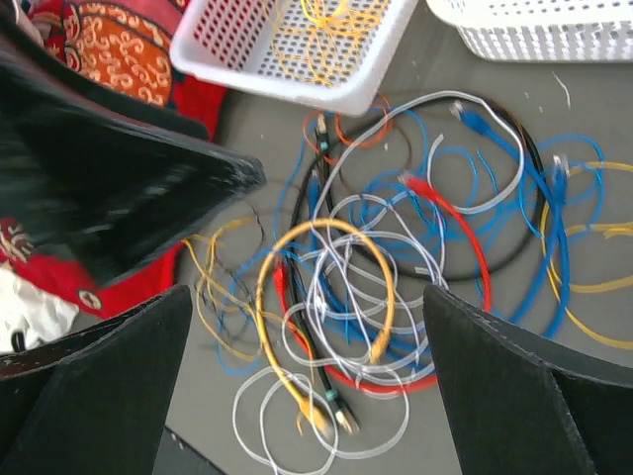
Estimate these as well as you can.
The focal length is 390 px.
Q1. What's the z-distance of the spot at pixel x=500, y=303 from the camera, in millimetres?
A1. 354 millimetres.

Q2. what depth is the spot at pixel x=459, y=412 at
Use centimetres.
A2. 11.3 centimetres.

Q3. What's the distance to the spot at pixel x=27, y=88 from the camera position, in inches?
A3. 4.6 inches.

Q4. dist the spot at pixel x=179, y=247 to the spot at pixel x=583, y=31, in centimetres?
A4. 47.0 centimetres.

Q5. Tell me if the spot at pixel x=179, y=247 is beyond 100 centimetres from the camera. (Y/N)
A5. N.

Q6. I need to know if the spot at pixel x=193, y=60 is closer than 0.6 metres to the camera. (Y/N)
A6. Y.

